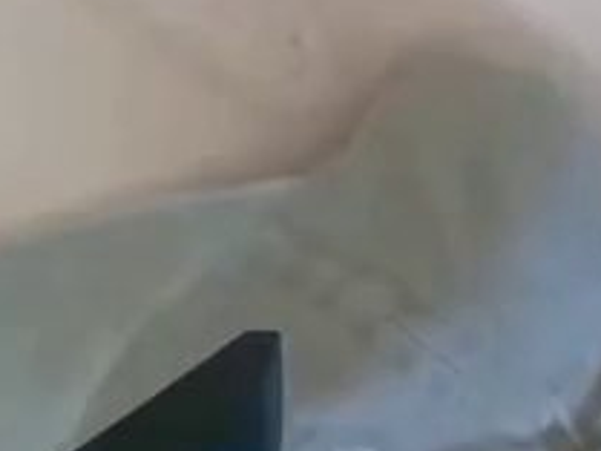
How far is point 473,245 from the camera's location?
191 mm

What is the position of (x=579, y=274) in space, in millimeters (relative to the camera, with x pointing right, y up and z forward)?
(59, -10, 191)

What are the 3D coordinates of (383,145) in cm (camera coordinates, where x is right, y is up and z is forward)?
(1.8, 1.7, 19.8)

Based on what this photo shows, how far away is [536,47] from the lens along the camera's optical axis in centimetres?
20.0

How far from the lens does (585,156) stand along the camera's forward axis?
19.2 cm

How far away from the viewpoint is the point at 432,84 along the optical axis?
7.86 inches

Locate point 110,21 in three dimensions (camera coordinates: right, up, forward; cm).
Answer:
(-4.0, 4.4, 20.5)

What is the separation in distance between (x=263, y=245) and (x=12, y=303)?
0.195 ft

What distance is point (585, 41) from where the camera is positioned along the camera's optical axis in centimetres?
19.9

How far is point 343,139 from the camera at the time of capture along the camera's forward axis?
0.209 meters

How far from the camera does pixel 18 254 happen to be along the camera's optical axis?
219 millimetres

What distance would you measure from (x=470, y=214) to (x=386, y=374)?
37mm

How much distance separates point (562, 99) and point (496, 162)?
24 mm

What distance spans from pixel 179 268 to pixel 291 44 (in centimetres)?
5.5

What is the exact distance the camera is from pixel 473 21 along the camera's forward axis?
0.655ft

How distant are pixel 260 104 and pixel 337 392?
6.5 cm

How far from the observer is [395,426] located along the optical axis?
0.194 metres
